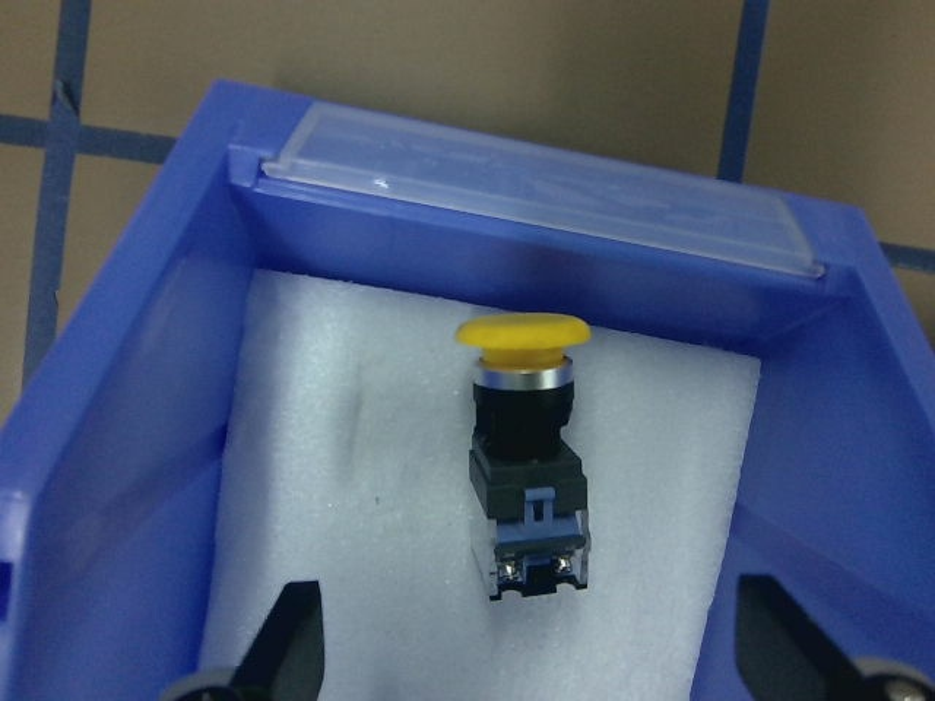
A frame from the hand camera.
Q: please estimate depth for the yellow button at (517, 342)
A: 18.5 centimetres
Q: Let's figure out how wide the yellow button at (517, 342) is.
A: 1.6 centimetres
